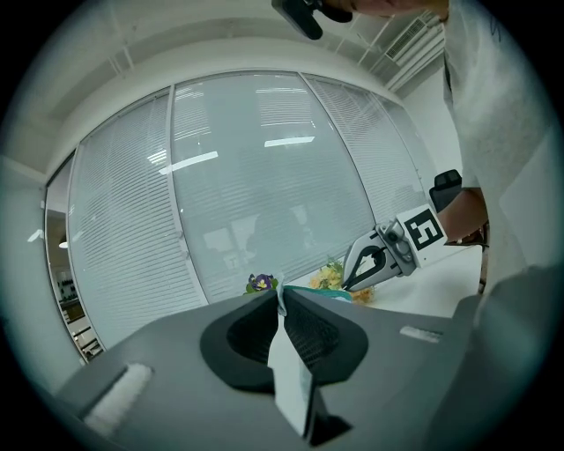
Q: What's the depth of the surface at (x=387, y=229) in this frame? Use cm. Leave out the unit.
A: 19.1
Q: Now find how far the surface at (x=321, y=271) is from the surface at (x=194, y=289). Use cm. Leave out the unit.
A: 55.8
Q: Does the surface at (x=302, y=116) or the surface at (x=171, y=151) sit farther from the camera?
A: surface at (x=302, y=116)
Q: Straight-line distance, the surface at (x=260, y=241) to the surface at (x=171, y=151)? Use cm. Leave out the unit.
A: 68.9
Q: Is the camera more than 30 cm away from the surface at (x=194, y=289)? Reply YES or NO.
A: YES
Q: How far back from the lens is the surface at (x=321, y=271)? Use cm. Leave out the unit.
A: 37.0
